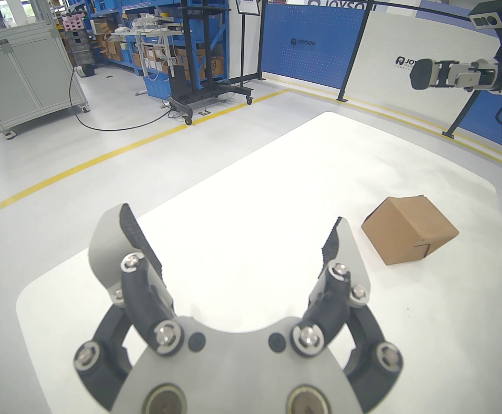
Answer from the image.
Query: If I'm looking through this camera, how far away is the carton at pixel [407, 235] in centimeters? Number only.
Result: 26.0
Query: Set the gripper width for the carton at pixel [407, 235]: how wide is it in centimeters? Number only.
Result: 11.2
